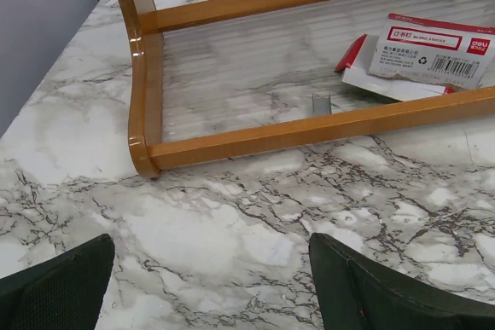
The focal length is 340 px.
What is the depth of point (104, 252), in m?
0.14
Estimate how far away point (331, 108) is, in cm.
25.2
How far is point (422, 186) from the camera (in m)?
0.21
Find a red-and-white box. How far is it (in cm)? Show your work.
Location: (429, 55)
Edges: (429, 83), (438, 22)
Span in pixels = √((438 - 429)² + (83 - 22)²) = 62 px
Real span ≈ 3.8 cm
Distance from the camera = focal length × real span / span in pixels = 340 × 3.8 / 62 = 20.8 cm
